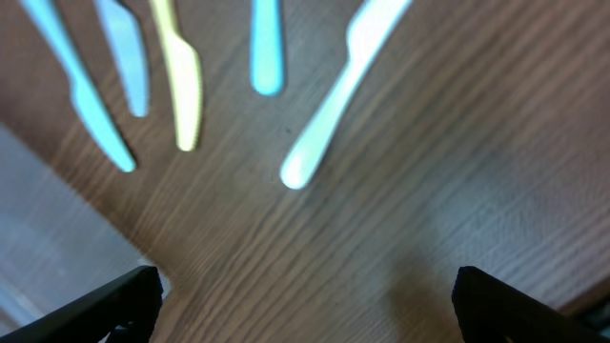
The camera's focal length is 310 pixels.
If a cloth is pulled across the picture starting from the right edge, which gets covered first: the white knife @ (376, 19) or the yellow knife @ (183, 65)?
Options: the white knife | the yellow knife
the white knife
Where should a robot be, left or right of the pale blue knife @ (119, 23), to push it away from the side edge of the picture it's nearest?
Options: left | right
left
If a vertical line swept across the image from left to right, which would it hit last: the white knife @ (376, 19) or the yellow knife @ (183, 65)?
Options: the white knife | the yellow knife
the white knife
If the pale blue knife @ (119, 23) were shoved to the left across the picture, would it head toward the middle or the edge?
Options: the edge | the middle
the edge
